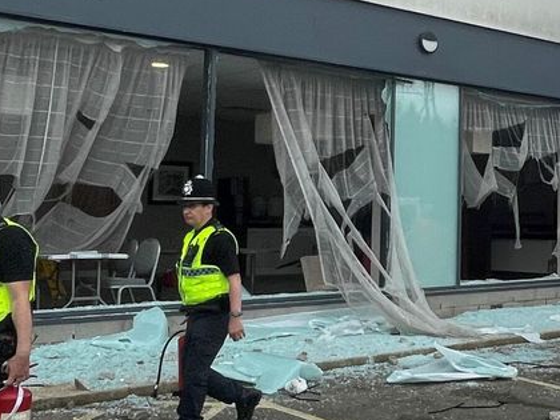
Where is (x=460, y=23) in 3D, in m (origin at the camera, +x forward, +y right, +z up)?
(10.70, 2.64, 2.73)

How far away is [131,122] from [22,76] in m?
1.26

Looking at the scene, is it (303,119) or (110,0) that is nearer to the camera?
(110,0)

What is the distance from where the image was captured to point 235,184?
14808 mm

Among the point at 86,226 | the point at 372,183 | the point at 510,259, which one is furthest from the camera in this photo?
the point at 510,259

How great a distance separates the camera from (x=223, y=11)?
871 cm

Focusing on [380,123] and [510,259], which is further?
[510,259]

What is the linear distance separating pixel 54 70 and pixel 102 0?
0.89 metres

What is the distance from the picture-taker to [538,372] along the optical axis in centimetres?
761

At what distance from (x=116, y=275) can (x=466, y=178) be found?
5.32m

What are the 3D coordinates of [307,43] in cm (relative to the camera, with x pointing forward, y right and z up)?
(932, 35, 209)

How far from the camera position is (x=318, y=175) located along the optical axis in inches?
370

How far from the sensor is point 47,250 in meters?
8.16

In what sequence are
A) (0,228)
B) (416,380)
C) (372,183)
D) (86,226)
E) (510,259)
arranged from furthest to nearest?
(510,259) > (372,183) > (86,226) > (416,380) > (0,228)

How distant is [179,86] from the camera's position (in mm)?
8819

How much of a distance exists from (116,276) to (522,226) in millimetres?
8313

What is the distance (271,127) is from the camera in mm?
9892

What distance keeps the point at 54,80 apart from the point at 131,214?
5.49 feet

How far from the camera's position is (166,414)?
5.98 meters

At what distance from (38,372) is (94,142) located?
8.78 ft

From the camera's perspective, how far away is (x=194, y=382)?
4874 mm

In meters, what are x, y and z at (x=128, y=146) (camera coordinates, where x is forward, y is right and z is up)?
(8.51, -1.71, 0.72)
